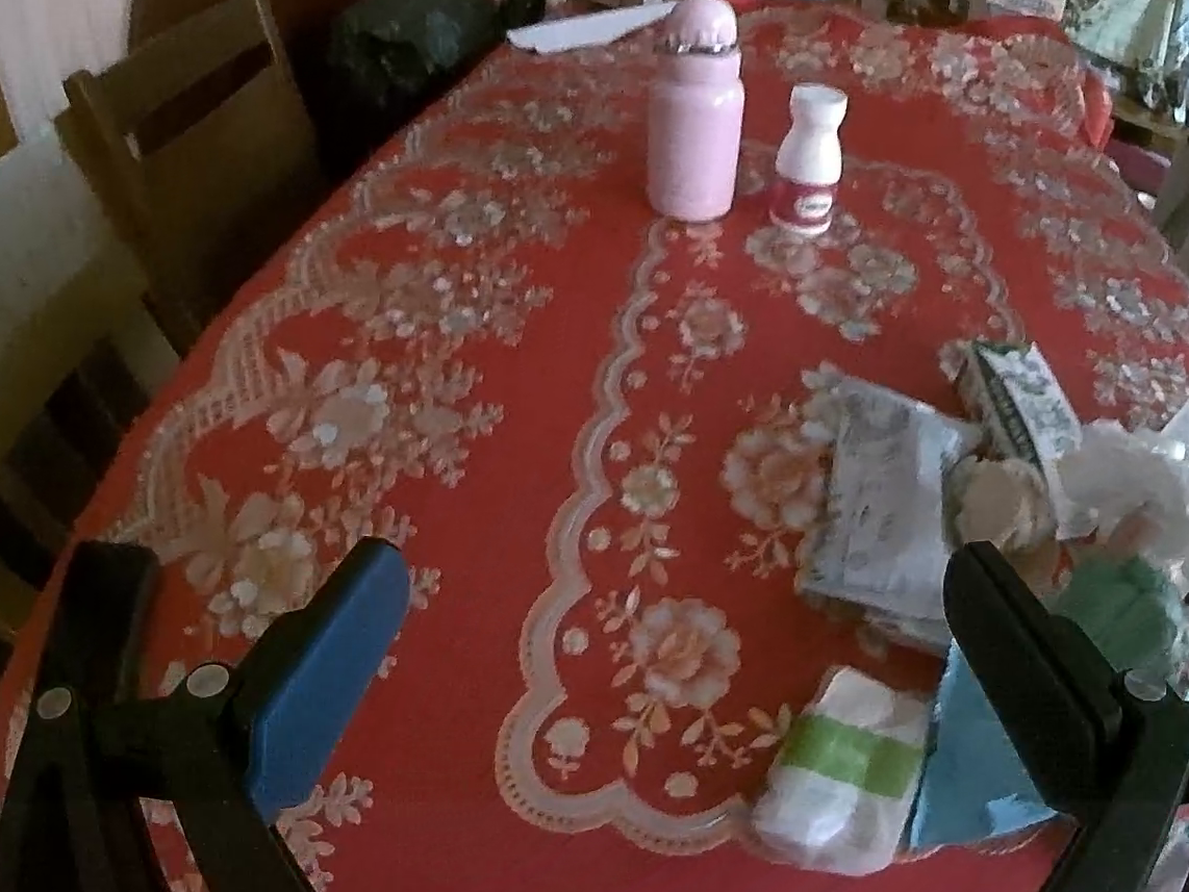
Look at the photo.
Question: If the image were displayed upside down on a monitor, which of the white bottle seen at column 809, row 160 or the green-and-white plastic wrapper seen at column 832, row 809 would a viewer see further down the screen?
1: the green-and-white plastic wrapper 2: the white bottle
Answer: 2

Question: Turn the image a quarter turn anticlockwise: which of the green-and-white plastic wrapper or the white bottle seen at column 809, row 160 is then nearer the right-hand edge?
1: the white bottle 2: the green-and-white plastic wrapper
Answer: 2

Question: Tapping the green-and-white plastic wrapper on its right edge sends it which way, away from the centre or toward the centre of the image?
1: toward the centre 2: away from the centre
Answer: 1

